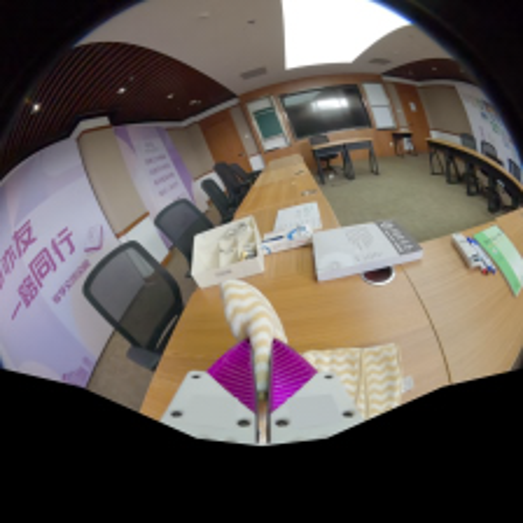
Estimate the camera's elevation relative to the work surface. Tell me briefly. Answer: The lens's height over the work surface is 32.9 centimetres.
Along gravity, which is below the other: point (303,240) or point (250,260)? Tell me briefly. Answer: Of point (303,240) and point (250,260), point (303,240) is lower.
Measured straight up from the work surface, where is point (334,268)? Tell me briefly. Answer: Measured up from the work surface, point (334,268) is at 2.6 centimetres.
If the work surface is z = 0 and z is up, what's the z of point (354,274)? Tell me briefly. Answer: Measured up from the work surface, point (354,274) is at 0.0 centimetres.
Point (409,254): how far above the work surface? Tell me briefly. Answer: Point (409,254) is 2.5 centimetres above the work surface.
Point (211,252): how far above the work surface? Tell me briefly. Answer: Point (211,252) is 6.1 centimetres above the work surface.
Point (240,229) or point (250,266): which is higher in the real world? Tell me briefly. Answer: Of point (240,229) and point (250,266), point (240,229) is higher.
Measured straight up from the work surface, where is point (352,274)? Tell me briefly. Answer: Relative to the work surface, the height of point (352,274) is 0.0 centimetres.
